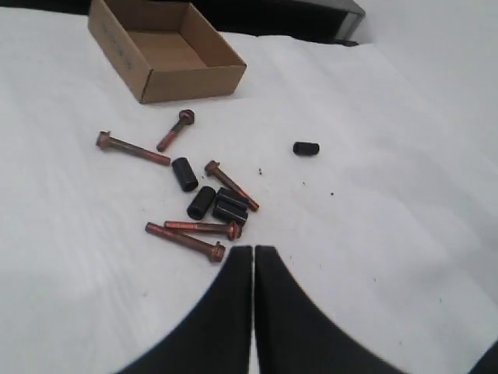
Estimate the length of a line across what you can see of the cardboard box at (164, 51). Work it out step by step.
Actual span ≈ 16.8 cm
Edge pixels: (103, 51), (234, 51)
Span in the image = 234 - 103 = 131 px
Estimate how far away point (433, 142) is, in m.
0.724
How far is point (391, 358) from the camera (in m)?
0.358
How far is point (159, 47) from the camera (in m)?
0.544
